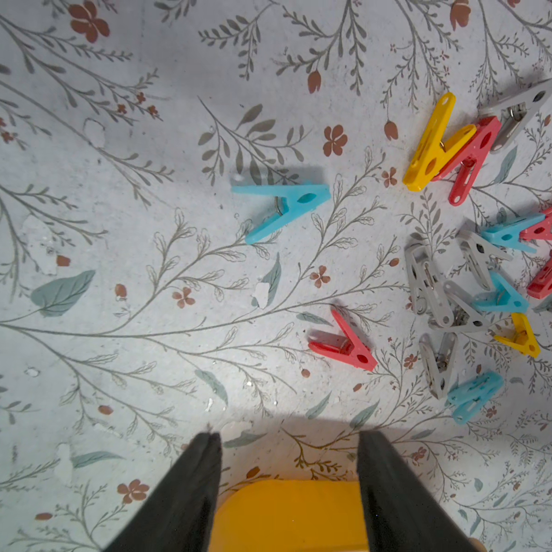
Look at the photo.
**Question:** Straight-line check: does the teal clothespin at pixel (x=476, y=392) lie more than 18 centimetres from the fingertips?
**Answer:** Yes.

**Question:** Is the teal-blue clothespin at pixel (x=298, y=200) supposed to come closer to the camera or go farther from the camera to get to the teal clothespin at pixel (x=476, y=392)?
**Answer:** farther

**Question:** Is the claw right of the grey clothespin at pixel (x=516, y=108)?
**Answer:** No.

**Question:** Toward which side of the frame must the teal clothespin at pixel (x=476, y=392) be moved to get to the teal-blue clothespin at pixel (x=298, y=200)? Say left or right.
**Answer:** left

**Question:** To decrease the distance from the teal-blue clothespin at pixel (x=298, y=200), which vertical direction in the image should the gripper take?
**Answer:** up

